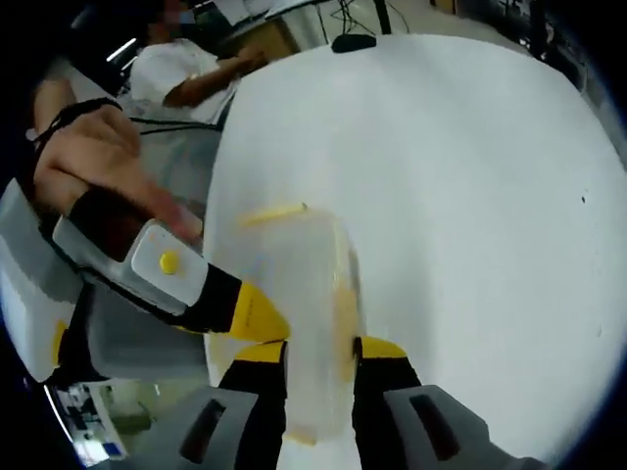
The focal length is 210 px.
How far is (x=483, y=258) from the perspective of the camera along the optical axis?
153 millimetres

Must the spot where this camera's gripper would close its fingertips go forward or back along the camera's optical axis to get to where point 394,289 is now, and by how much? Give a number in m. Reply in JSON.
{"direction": "forward", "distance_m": 0.050}

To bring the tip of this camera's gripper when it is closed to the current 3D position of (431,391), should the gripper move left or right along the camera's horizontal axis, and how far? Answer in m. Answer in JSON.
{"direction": "right", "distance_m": 0.026}

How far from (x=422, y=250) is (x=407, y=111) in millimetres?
189

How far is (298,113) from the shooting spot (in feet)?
0.905

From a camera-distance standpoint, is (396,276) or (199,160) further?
(199,160)

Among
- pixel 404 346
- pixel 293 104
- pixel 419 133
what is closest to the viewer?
pixel 404 346

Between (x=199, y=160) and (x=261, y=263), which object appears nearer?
(x=261, y=263)

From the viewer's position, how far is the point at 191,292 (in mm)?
66

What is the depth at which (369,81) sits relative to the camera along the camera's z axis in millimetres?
253

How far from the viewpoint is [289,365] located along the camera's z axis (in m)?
0.190

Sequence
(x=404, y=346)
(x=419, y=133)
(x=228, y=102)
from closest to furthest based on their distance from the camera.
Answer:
1. (x=404, y=346)
2. (x=419, y=133)
3. (x=228, y=102)

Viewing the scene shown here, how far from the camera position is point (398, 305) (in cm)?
17.3

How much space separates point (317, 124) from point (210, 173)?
8.16 inches

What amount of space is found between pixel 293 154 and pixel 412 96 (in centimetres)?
19.7

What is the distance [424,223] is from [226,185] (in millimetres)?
268

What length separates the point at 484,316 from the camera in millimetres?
139

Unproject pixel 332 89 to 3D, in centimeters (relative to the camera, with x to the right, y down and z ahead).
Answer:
(2.6, -24.7, 27.0)

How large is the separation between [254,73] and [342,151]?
402mm

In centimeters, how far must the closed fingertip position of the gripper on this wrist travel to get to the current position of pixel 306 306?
7.7

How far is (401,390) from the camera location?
52 millimetres

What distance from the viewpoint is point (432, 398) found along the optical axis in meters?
0.043

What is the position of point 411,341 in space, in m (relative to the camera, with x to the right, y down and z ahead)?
(0.087, 0.091, 0.160)

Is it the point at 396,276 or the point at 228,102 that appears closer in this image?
the point at 396,276

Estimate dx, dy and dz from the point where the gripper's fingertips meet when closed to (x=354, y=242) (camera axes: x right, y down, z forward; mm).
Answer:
(26, -55, 73)

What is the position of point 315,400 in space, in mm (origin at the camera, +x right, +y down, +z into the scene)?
(0, 168, 171)

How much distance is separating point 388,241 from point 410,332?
8.9 centimetres
